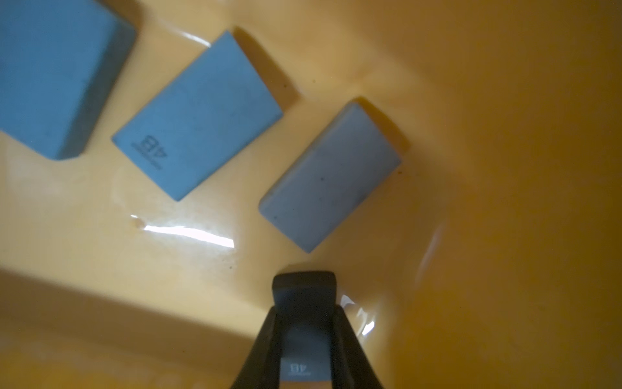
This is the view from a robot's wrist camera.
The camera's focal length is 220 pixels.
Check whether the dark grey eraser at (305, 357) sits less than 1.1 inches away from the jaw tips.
Yes.
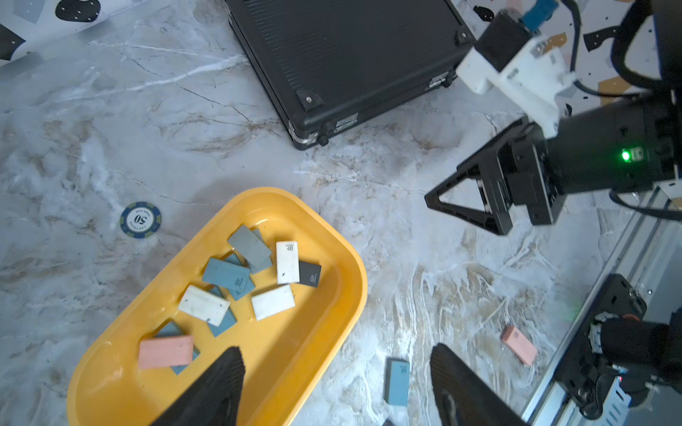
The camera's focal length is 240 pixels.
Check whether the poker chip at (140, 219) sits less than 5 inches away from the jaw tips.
No.
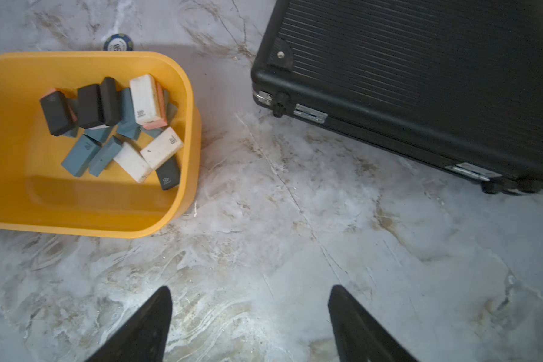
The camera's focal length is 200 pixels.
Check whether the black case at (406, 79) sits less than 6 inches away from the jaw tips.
No.
